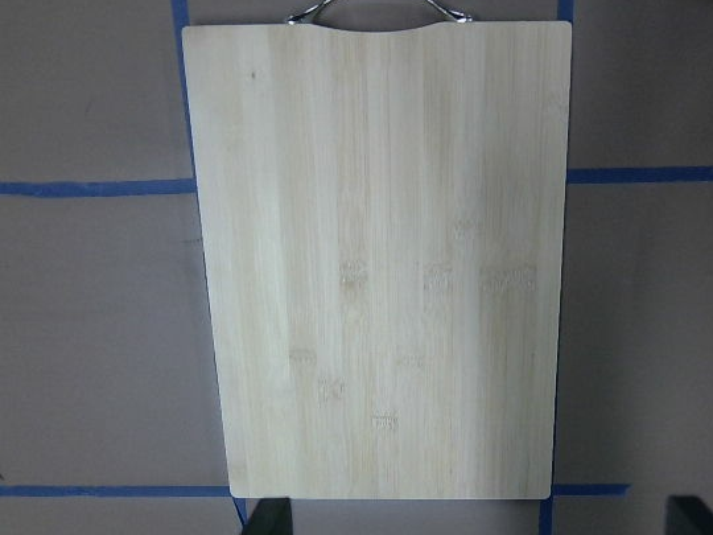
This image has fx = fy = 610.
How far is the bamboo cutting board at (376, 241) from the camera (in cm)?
42.5
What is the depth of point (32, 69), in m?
0.389
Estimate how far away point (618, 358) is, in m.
0.437
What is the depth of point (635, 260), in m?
0.416
